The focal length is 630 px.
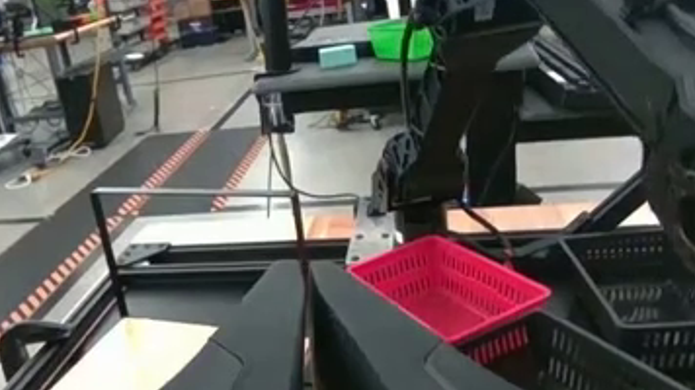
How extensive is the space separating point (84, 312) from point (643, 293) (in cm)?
55.3

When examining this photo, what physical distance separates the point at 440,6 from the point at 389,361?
1.352 ft

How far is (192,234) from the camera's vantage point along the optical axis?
840mm

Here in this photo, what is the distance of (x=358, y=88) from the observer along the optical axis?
1037 millimetres

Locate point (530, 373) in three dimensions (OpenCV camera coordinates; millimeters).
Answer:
(143, 143, 540)

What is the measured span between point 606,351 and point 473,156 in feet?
1.962

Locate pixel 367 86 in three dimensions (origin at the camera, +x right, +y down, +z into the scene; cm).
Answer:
(2.9, -17.6, 103.5)

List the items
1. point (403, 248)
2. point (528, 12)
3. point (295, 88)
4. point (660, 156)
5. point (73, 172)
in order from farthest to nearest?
point (73, 172) → point (295, 88) → point (403, 248) → point (528, 12) → point (660, 156)

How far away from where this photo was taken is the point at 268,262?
29.31 inches

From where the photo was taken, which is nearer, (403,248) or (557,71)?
(403,248)

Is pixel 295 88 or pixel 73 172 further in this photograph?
pixel 73 172

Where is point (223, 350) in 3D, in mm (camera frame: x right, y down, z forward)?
(-14, 18, 71)

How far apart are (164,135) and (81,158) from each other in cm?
58.3

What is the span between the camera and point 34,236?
2.929 meters

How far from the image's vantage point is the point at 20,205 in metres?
3.327

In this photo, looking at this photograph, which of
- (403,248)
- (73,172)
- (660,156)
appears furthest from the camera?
(73,172)

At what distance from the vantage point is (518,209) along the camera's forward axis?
0.818m

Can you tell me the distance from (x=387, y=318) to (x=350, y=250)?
64.4cm

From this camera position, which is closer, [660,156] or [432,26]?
[660,156]

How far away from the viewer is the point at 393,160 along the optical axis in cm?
67.3

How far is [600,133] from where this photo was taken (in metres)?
0.995

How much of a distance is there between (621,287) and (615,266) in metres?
0.020

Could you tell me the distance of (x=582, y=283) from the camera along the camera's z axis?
0.589 m
